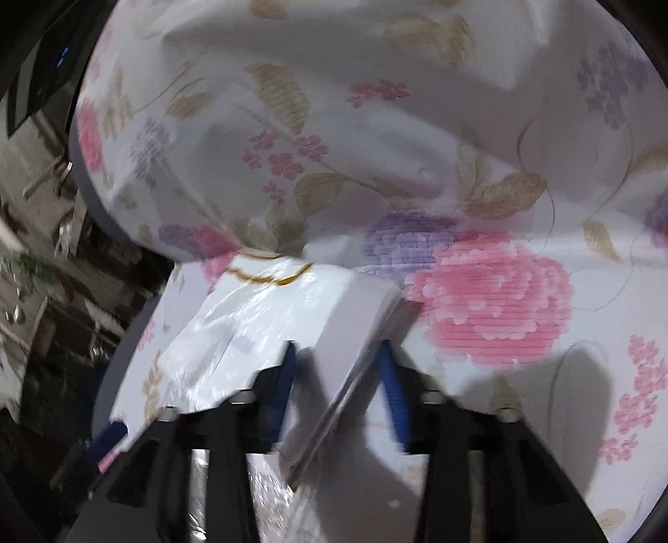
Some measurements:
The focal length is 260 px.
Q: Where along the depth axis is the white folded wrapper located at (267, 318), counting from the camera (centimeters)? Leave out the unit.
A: 14.8
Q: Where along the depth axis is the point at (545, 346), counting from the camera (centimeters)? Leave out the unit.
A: 9.4
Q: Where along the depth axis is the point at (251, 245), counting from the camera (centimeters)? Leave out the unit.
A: 21.3
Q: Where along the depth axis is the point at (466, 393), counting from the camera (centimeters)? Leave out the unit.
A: 10.0
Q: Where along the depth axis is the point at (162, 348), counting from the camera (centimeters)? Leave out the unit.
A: 25.5
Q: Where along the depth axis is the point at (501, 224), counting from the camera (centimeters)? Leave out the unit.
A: 14.3
